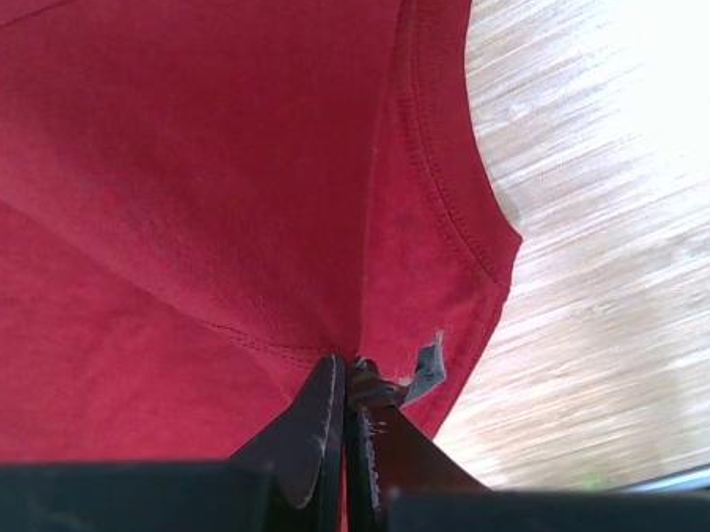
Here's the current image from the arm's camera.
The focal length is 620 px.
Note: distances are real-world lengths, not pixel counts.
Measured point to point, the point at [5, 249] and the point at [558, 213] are 9 inches apart.
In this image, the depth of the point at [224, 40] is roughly 8 inches.
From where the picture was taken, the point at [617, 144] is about 9 inches away.
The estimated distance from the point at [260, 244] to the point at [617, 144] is 5 inches.
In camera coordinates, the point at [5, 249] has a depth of 10 inches.
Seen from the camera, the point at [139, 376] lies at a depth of 11 inches.
